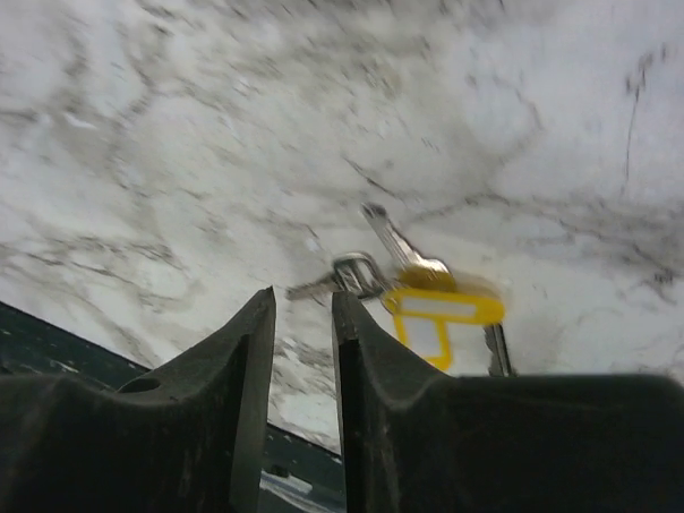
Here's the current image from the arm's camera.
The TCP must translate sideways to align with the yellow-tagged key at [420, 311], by 4.9 cm right.
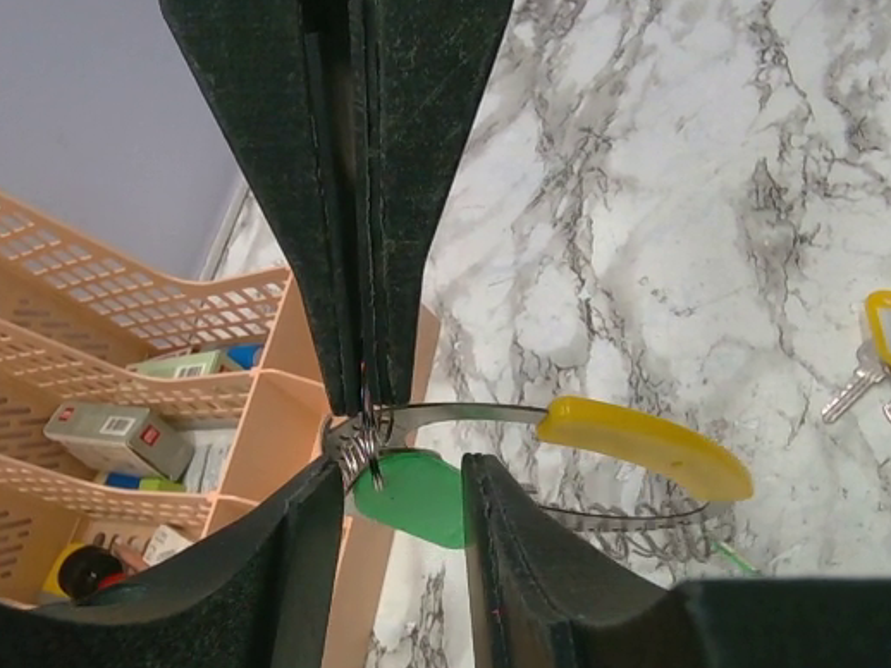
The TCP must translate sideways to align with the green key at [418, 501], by 0.4 cm right.
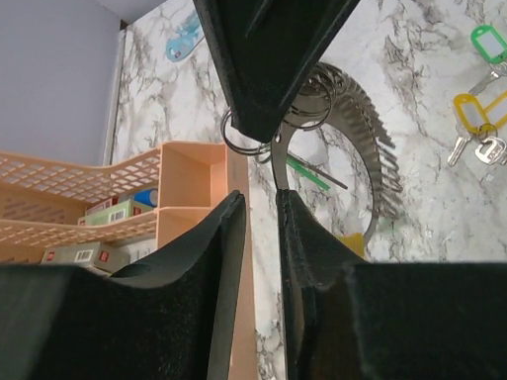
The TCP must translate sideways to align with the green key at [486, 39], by 21.6 cm right.
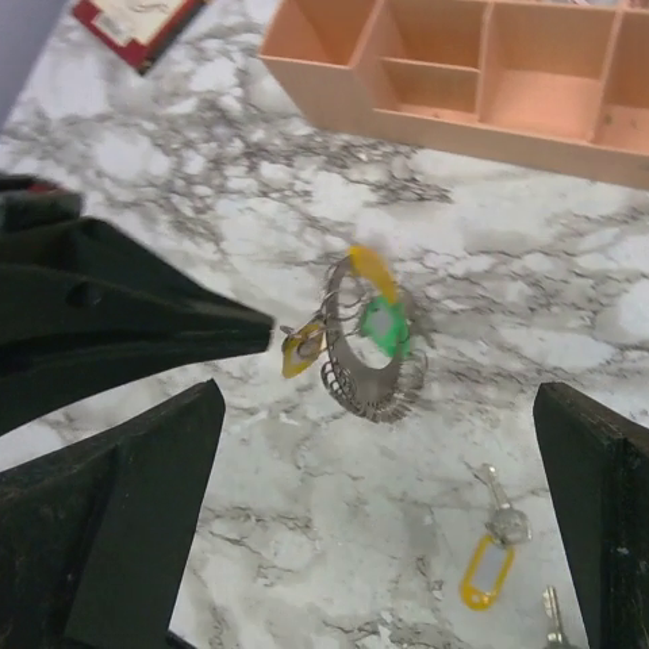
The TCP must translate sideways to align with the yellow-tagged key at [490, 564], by 6.4 cm right.
